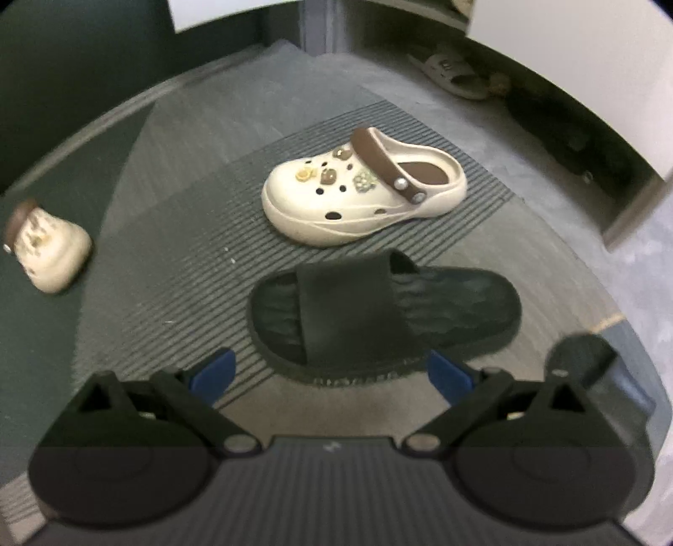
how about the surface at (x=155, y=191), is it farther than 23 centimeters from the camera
yes
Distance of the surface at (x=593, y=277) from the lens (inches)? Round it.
14 inches
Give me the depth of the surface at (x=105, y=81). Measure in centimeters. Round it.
48 centimeters
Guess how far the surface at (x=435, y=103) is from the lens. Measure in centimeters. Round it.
54 centimeters
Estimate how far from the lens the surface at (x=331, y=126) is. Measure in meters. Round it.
0.47 meters
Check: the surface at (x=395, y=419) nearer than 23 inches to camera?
yes
